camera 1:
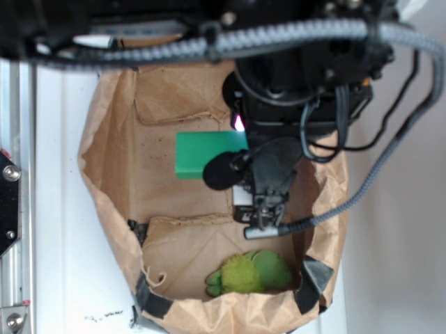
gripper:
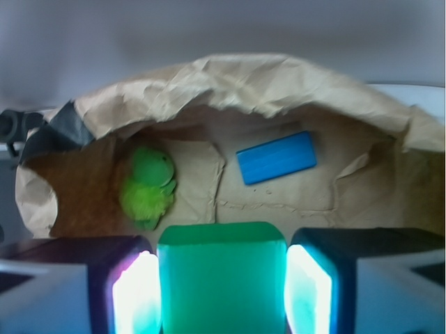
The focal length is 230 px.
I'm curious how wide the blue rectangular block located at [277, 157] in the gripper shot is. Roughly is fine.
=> I'd estimate 1 inch.
